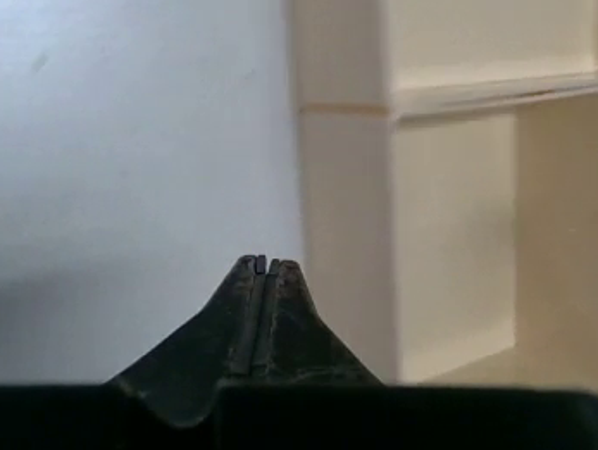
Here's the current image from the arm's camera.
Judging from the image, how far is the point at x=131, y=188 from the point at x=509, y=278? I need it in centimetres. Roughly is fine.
24 cm.

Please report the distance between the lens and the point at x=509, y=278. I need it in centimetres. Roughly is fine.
41 cm.

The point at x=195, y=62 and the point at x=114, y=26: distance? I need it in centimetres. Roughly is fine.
4 cm.

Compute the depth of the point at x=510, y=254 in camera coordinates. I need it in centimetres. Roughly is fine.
40 cm.

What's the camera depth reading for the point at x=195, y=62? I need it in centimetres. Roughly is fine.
29 cm.

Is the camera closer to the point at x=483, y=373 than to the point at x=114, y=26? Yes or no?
No.

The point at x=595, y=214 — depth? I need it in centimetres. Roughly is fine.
35 cm.

